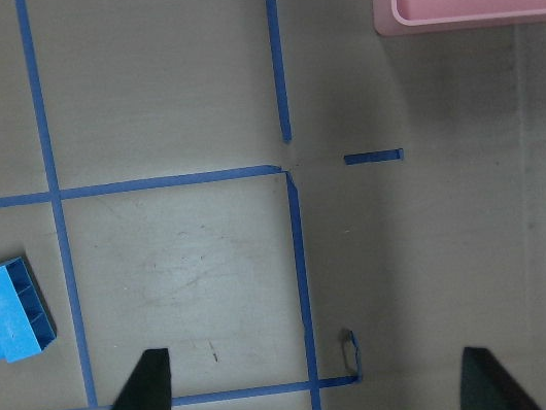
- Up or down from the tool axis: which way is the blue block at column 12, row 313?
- In the tool frame, the vertical direction toward the blue block at column 12, row 313 is down.
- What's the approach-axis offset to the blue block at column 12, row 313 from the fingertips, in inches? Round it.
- 12 inches along the approach axis.
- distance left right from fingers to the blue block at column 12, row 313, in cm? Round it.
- 28 centimetres to the left to line up with the blue block at column 12, row 313.
